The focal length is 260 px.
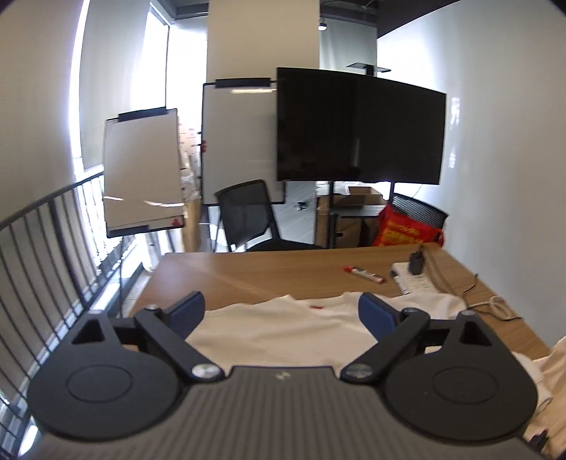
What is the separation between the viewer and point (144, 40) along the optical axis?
71.99 inches

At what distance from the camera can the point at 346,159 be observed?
1.46m

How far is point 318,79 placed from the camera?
127.1cm

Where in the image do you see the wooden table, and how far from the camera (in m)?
(248, 273), 0.730 m

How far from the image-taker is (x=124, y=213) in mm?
1330

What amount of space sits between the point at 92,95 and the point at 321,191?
1764mm

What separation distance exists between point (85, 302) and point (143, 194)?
0.76m

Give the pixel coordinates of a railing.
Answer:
(53, 255)

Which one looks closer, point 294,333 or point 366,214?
point 294,333

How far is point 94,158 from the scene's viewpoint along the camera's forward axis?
1360 millimetres

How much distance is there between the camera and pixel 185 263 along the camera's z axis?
2.525 feet

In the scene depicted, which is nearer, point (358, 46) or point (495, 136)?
point (495, 136)

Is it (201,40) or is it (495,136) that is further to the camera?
(201,40)

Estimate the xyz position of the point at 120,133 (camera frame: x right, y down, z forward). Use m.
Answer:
(-0.974, -0.584, 1.261)

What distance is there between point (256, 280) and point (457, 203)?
1.93m

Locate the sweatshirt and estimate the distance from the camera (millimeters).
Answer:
(283, 333), 509 millimeters

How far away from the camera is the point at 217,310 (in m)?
0.56

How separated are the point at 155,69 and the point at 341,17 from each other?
2.38 metres

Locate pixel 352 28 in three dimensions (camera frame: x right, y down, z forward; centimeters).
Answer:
(90.4, -265.5, 258.7)

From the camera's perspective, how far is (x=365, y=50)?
106.46 inches

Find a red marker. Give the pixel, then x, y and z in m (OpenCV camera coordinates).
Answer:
(365, 275), at (0.234, 0.125, 0.716)
